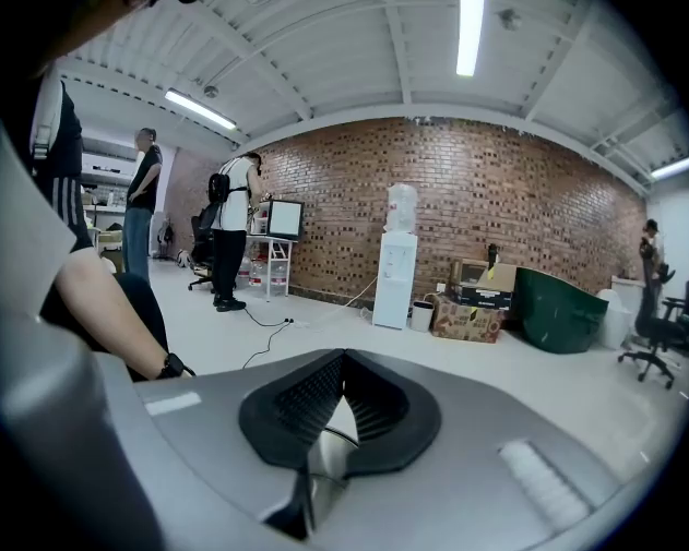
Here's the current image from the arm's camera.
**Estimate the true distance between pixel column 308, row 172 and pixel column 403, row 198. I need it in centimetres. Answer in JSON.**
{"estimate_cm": 142.7}

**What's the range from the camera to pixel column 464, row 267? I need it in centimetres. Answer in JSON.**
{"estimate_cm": 120.6}

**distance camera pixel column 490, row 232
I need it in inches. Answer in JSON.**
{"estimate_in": 52.6}

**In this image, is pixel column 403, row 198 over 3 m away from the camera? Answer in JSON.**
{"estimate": false}

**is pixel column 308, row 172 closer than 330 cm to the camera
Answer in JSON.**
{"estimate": true}

